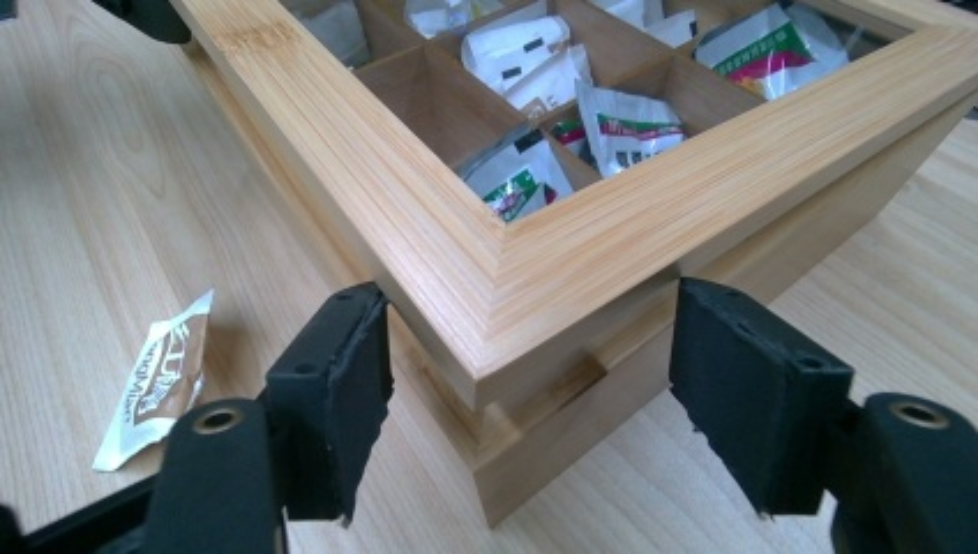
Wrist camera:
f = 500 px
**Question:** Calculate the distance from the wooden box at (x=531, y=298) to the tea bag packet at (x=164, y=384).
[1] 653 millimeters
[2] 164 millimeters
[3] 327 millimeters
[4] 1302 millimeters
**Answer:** [2] 164 millimeters

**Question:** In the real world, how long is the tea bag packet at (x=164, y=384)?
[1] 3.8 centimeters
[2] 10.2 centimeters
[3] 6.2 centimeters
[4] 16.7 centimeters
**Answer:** [3] 6.2 centimeters

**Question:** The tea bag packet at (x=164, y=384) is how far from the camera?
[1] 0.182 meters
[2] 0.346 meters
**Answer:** [1] 0.182 meters

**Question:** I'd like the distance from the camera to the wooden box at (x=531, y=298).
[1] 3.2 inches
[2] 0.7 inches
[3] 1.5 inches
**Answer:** [1] 3.2 inches

